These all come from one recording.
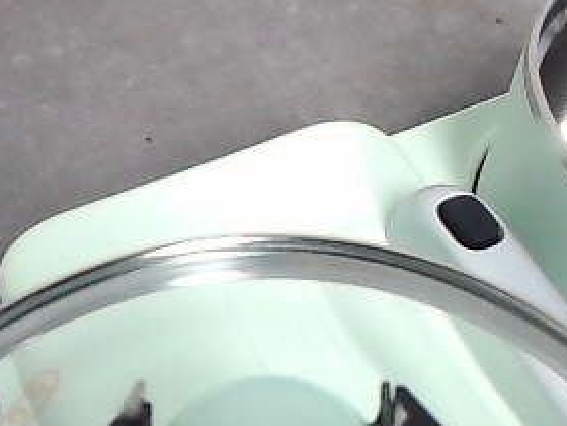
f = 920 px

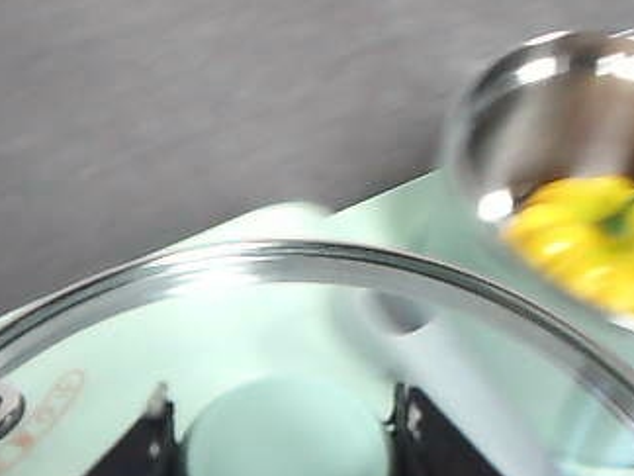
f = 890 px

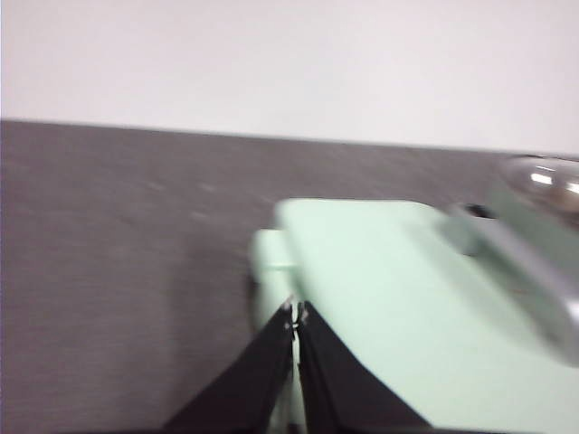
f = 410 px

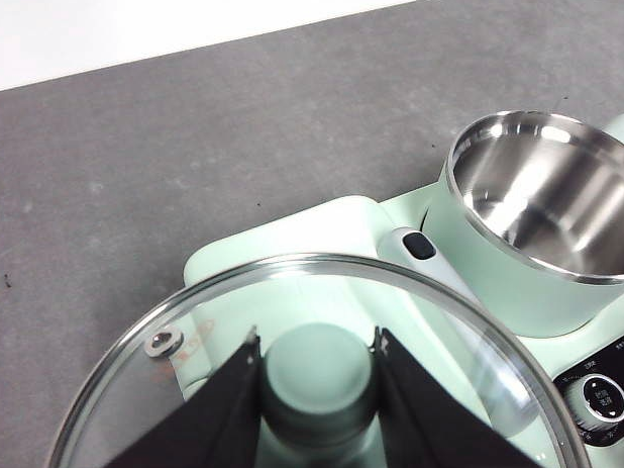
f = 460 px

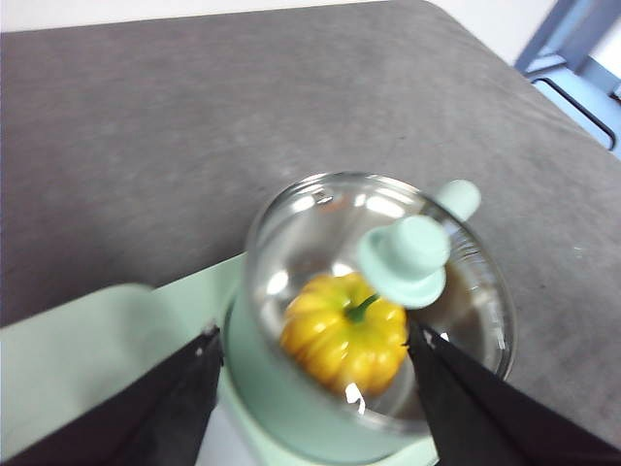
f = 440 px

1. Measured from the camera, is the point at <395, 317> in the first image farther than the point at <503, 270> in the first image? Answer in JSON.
{"answer": false}
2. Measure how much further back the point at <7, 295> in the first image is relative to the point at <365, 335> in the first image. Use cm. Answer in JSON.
{"answer_cm": 12.3}
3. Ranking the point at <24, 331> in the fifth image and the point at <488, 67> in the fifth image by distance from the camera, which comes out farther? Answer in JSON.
{"answer": "point at <488, 67> in the fifth image"}
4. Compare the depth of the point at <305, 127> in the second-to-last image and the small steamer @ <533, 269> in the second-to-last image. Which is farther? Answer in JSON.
{"answer": "point at <305, 127> in the second-to-last image"}
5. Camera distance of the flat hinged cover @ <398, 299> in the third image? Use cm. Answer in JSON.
{"answer_cm": 27.2}
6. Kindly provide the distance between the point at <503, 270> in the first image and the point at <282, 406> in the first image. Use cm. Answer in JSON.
{"answer_cm": 18.7}
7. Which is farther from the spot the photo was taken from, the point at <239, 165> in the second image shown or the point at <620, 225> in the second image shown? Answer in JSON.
{"answer": "point at <239, 165> in the second image shown"}
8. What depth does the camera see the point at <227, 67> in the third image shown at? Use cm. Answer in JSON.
{"answer_cm": 65.4}
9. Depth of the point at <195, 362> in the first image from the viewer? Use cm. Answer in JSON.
{"answer_cm": 18.1}
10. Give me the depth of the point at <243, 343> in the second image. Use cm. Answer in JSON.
{"answer_cm": 18.6}
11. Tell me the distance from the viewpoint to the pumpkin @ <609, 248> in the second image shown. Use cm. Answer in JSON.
{"answer_cm": 35.9}
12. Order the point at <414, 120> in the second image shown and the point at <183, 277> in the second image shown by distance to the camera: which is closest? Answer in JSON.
{"answer": "point at <183, 277> in the second image shown"}
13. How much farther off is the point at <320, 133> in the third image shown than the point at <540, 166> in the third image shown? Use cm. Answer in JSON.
{"answer_cm": 37.0}
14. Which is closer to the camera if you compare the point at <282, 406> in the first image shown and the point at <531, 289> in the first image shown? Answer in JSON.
{"answer": "point at <282, 406> in the first image shown"}
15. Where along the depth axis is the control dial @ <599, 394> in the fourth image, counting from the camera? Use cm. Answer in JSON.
{"answer_cm": 29.9}
